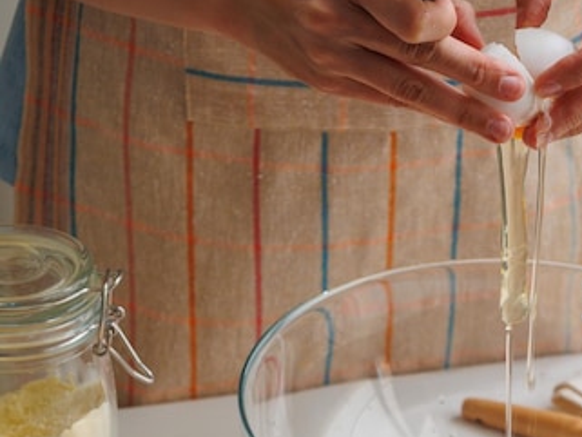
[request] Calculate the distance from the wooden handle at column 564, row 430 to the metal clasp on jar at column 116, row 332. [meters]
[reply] ~0.247 meters
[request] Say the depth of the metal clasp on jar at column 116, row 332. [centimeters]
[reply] 118.3 centimeters or so.
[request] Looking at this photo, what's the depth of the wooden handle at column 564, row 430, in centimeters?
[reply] 126.5 centimeters.
